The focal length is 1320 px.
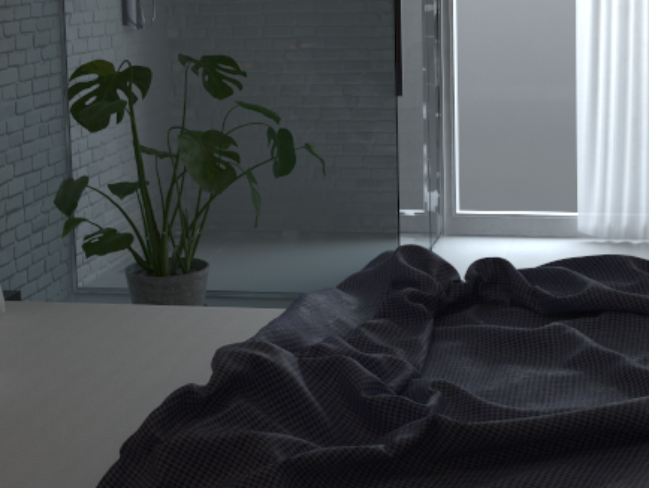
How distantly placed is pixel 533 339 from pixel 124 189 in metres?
2.55

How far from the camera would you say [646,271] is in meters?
3.30

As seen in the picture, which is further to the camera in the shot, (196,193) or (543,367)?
(196,193)

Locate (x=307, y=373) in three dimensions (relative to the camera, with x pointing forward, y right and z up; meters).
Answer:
(2.71, -0.03, -0.26)

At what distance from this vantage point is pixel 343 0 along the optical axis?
5.18 meters

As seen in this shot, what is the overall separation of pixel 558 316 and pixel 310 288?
2369 millimetres

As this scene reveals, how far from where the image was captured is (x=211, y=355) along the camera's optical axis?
3.36 m

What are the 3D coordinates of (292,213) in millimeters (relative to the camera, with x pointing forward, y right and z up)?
(5427, -130, 127)

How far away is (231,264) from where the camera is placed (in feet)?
18.2

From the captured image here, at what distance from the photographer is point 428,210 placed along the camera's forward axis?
6108 mm

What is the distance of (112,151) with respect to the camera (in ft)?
18.2

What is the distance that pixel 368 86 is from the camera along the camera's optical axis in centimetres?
523

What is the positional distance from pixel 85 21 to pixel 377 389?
320 centimetres

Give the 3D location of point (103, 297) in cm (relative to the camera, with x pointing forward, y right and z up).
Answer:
(563, -91, -21)

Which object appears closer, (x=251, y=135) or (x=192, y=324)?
(x=192, y=324)

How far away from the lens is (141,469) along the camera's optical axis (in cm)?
245

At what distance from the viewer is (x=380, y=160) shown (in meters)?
5.29

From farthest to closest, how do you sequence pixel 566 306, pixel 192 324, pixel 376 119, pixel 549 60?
pixel 549 60, pixel 376 119, pixel 192 324, pixel 566 306

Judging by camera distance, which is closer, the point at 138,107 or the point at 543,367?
the point at 543,367

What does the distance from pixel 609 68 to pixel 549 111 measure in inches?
15.4

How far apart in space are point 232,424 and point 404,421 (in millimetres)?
346

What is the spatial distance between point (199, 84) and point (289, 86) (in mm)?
376

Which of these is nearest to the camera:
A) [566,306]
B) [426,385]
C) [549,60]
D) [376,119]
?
[426,385]
